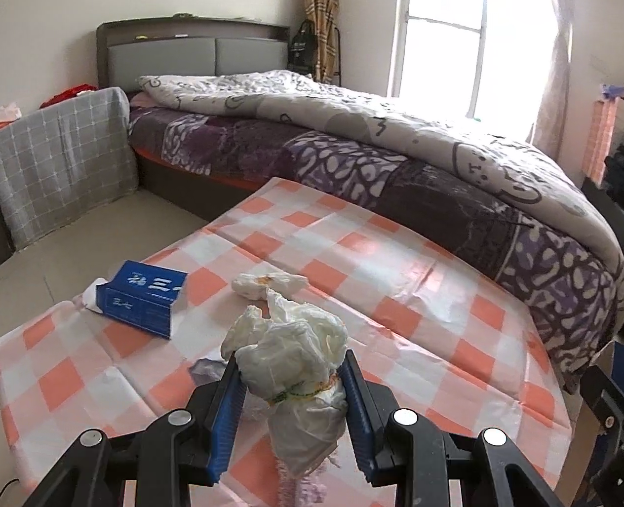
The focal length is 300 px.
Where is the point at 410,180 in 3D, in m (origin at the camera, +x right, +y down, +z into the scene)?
(0.191, -0.144, 0.558)

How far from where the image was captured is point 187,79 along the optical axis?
1290 millimetres

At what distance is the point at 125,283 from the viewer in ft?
1.05

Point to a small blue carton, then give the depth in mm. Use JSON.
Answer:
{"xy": [143, 295], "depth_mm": 305}

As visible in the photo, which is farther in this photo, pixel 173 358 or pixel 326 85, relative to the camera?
pixel 326 85

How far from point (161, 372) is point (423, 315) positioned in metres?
0.32

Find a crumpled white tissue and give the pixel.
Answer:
(267,283)

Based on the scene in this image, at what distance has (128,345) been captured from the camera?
286 millimetres

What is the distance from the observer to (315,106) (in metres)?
0.75

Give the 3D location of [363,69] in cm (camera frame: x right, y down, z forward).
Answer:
(48.0, -167.4, 237.5)

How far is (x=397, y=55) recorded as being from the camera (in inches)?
85.49

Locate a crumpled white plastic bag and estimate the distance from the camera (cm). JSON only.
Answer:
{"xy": [294, 354], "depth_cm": 9.6}

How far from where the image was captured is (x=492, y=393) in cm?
27.5

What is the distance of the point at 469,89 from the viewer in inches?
79.12

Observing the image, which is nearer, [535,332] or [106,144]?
[535,332]

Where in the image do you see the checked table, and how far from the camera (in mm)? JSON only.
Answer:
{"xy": [398, 295], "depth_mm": 389}

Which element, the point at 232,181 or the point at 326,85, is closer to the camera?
the point at 232,181

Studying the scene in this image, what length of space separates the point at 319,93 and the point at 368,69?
1107 mm

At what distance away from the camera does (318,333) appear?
4.07 inches

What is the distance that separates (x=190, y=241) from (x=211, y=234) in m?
0.04

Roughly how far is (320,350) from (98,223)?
1250 mm
